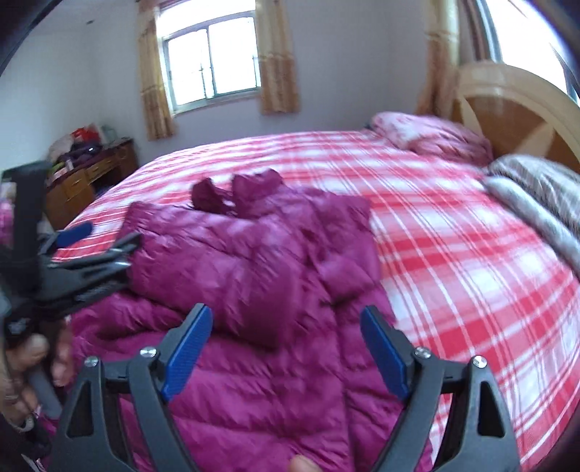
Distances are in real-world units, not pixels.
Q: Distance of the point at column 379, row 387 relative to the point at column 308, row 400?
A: About 5.6 cm.
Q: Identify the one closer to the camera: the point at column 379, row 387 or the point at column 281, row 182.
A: The point at column 379, row 387.
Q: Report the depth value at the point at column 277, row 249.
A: About 22.5 cm.
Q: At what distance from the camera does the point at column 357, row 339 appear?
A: About 17.5 cm.
